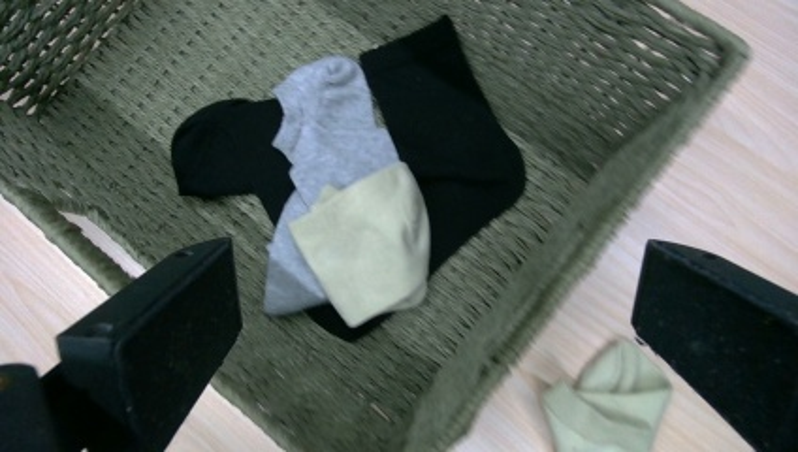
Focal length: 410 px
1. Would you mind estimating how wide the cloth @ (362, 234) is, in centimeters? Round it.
8 cm
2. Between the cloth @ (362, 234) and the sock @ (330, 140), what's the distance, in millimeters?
74 mm
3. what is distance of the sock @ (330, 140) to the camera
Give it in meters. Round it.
0.28 m
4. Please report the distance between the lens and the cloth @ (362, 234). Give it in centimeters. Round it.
26 cm
